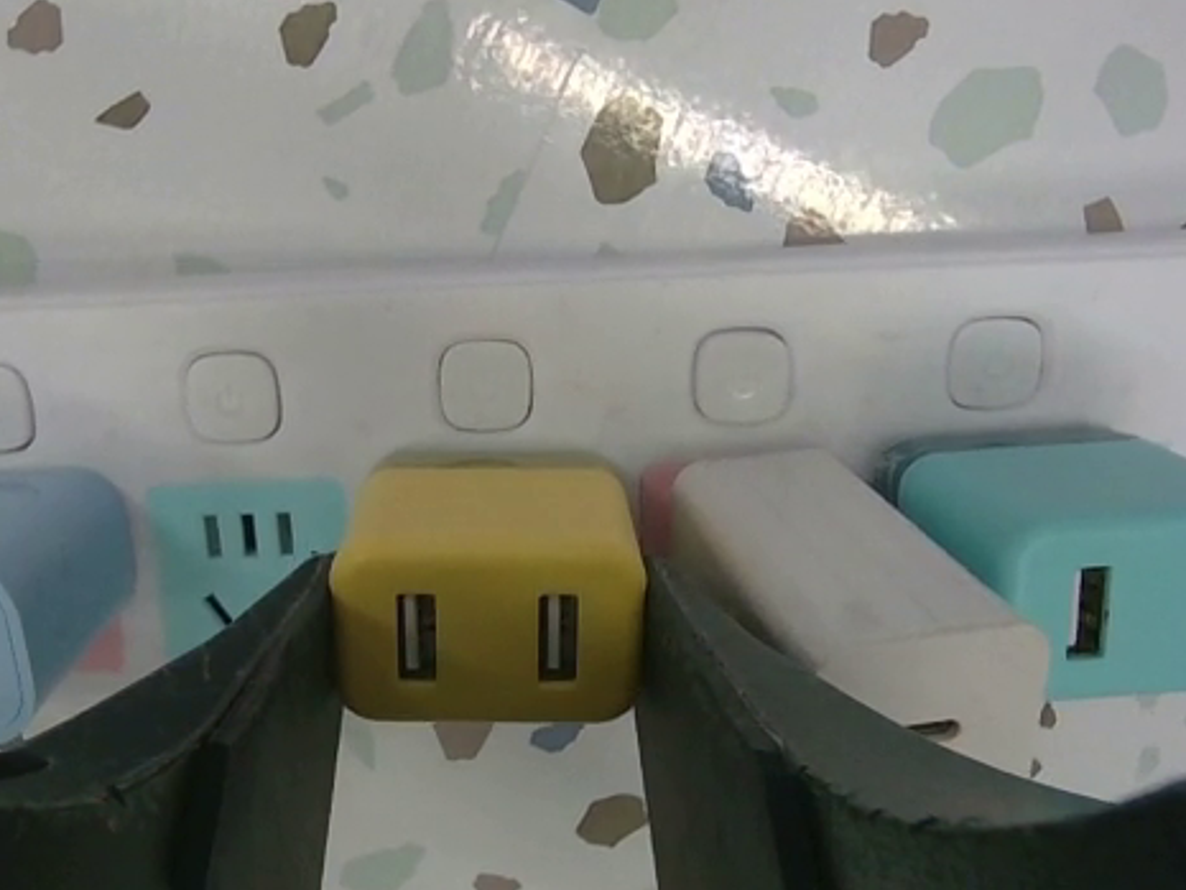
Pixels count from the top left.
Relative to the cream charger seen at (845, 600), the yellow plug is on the left in the image.
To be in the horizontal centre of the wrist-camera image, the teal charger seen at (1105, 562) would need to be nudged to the left.
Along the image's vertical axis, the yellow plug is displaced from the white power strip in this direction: down.
